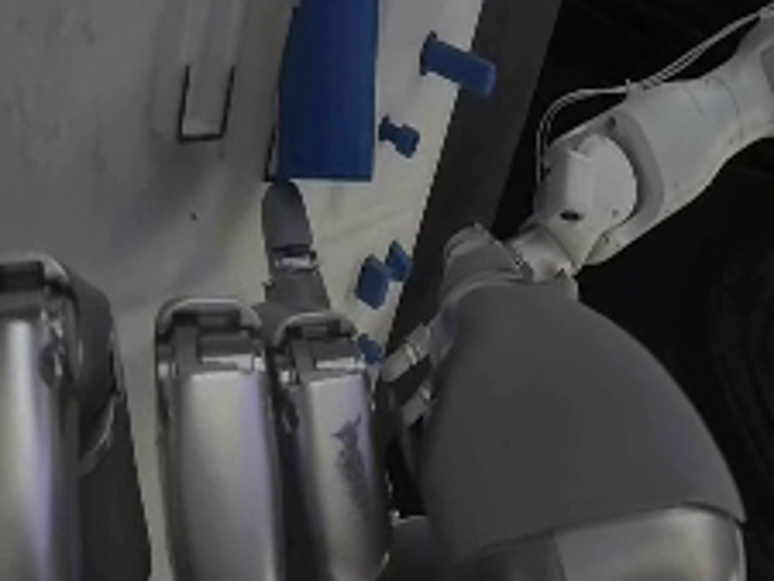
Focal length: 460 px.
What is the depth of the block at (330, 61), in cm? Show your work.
Actual size ≈ 3.0 cm
Opposite edges: (284, 59), (377, 64)
Size in pixels = sqrt((377 - 284)^2 + (64 - 59)^2) = 93 px
Distance = focal length * actual size / size in pixels = 460 * 3.0 / 93 = 14.8 cm
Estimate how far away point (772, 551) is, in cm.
78.0
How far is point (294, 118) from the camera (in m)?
0.141
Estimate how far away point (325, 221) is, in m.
0.233
